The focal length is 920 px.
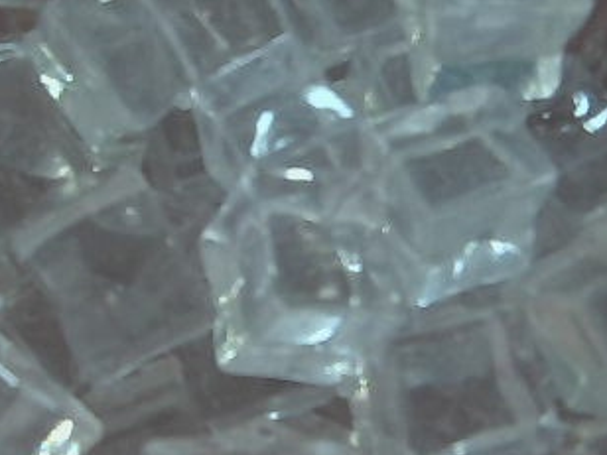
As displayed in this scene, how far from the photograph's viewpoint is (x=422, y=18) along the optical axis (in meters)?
0.159

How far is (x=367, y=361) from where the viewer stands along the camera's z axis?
14.0cm

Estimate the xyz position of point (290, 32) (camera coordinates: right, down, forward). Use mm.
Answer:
(-2, -34, 162)

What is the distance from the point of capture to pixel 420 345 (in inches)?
5.45

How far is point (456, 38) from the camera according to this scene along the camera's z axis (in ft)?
0.516

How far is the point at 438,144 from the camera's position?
14.5 cm

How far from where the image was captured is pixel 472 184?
14.3 centimetres

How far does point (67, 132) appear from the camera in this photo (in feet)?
0.506

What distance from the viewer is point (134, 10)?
0.156 meters

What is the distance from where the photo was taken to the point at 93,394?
0.141 meters
